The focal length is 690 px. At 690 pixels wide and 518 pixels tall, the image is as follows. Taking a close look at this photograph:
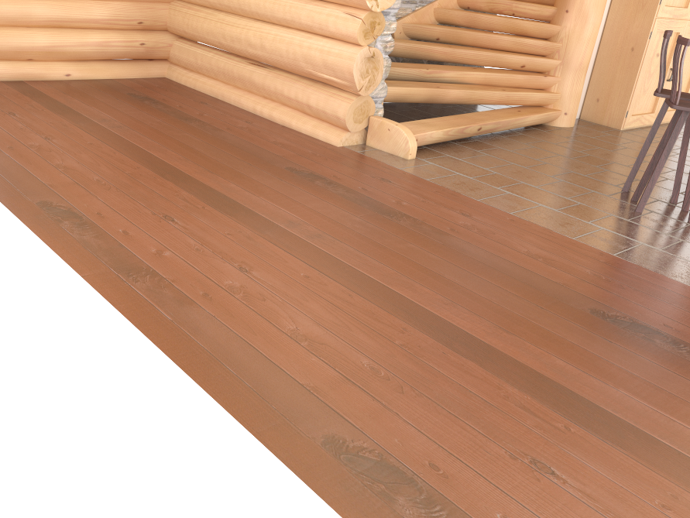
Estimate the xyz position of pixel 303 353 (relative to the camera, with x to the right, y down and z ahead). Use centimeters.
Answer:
(-18, 41, 298)

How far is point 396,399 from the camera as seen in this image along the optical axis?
2765mm

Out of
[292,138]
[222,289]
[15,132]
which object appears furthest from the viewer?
[292,138]

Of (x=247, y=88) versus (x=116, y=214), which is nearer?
(x=116, y=214)

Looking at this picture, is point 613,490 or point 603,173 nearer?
point 613,490

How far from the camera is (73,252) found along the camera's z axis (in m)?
3.59

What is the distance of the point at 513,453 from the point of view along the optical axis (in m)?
2.55

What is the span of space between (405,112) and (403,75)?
27.8 inches

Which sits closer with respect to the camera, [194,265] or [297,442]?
[297,442]

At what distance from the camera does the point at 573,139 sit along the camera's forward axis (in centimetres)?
773

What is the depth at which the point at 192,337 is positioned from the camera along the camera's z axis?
2.98m

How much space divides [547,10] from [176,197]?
216 inches

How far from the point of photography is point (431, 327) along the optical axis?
335cm

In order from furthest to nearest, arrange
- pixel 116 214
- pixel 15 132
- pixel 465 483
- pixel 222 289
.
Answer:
pixel 15 132
pixel 116 214
pixel 222 289
pixel 465 483

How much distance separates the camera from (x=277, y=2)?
256 inches

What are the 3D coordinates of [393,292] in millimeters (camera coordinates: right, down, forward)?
(254, 177, 3647)

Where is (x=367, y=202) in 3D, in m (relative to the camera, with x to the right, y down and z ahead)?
(0.16, -0.40, 4.91)

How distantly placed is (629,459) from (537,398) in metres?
0.43

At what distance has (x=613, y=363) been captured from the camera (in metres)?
3.26

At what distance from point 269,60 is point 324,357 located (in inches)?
177

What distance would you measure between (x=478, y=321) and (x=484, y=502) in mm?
1289

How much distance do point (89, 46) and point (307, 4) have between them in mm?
2650

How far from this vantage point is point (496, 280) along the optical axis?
3.96m
